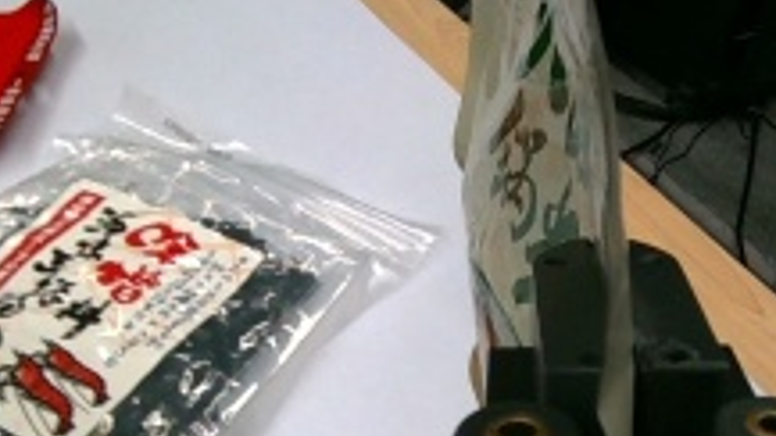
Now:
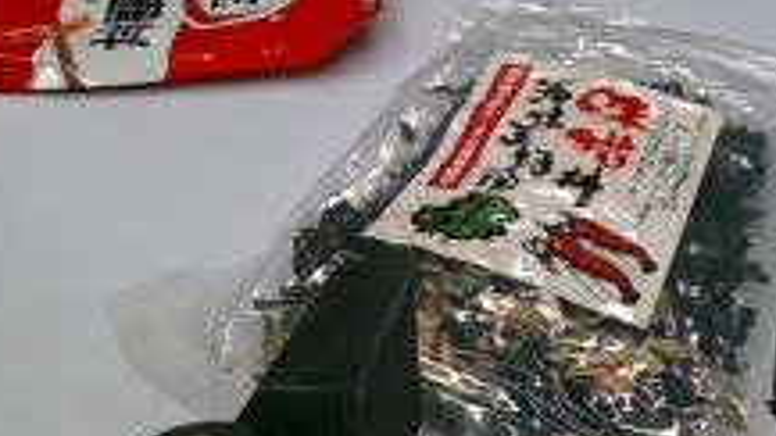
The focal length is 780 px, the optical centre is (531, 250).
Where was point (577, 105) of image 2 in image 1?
[126, 239]
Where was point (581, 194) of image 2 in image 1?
[74, 326]
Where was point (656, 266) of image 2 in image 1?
[108, 399]
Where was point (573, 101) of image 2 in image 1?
[125, 235]
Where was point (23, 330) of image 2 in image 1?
out of view
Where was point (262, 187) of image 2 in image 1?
out of view
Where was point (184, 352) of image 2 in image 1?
out of view
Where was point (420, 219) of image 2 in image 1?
out of view
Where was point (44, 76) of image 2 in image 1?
out of view
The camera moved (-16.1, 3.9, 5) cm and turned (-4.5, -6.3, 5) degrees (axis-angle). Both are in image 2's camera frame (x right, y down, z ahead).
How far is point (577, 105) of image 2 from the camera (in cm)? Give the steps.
In image 1: (126, 239)
Lens distortion: small
With the camera's turn undone = (126, 239) rotated by (4.5, 6.3, -5) degrees = (226, 210)
Parallax in x = 226 - 577 = -351 px
Pixels from centre = 226 - 531 = -305 px
Depth = (focal length * move right - pixels from centre * move ahead) / parallax = (780 * (-16.1) - (-305) * 5) / (-351) = (-12558 - (-1525)) / (-351) = -11033 / (-351) = 31.4 cm
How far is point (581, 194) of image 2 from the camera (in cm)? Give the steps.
In image 1: (74, 326)
Lens distortion: small
With the camera's turn undone = (74, 326) rotated by (4.5, 6.3, -5) degrees = (190, 296)
Parallax in x = 190 - 581 = -391 px
Pixels from centre = 190 - 531 = -341 px
Depth = (focal length * move right - pixels from centre * move ahead) / parallax = (780 * (-16.1) - (-341) * 5) / (-391) = (-12558 - (-1705)) / (-391) = -10853 / (-391) = 27.8 cm
